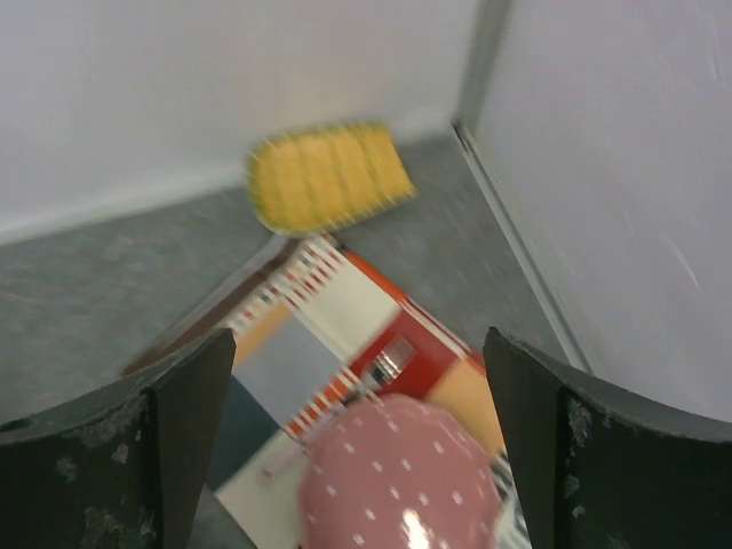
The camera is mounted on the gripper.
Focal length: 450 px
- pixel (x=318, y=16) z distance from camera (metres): 0.490
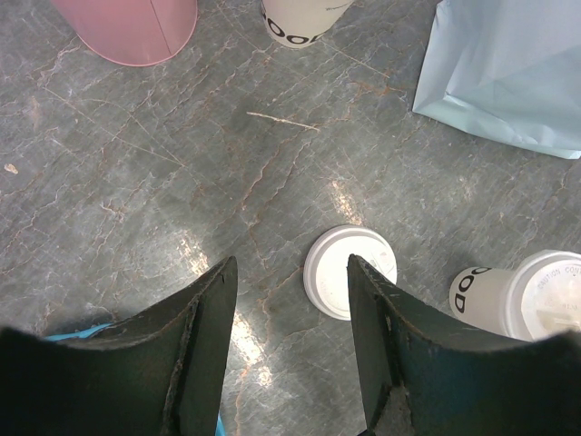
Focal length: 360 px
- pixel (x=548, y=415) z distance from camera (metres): 0.037
